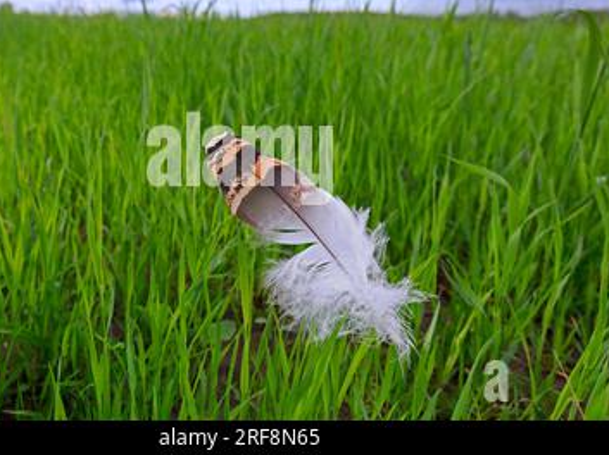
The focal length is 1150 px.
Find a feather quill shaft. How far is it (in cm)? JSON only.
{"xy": [328, 252], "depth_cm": 27.9}
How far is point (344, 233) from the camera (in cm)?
28.1
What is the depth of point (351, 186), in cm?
35.3
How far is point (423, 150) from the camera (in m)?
0.36
